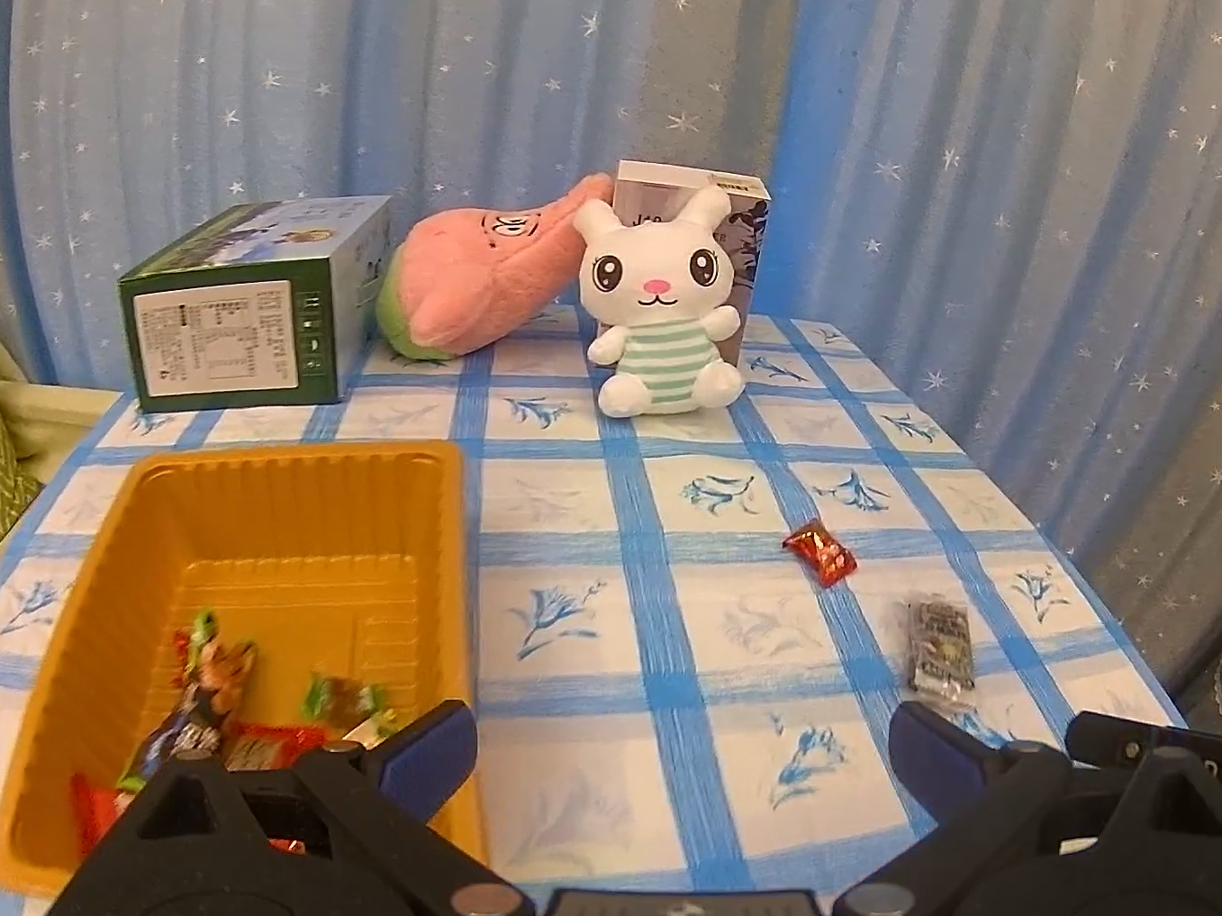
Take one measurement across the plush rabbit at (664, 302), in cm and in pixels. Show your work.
Actual size ≈ 11.3 cm
Endpoints: (588, 310), (728, 296)
Size in the image = sqrt((728 - 588)^2 + (310 - 296)^2) = 141 px
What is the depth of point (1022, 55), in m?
0.564
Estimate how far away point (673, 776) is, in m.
0.307
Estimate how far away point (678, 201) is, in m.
0.515
